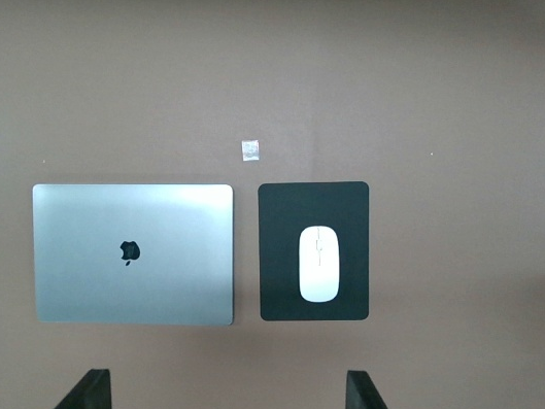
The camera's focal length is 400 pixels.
Based on the image, is the mouse less than 44 mm across?
A: Yes
B: No
B
What 3D move in camera directions (left/right, up/down, forward/back) takes the mouse at x=318, y=240 to the position of the small pale scrap at x=249, y=146?
A: left: 103 mm, then down: 138 mm, then back: 6 mm
B: left: 103 mm, then up: 138 mm, then back: 6 mm
C: right: 103 mm, then down: 138 mm, then back: 6 mm
D: right: 103 mm, then up: 138 mm, then back: 6 mm
B
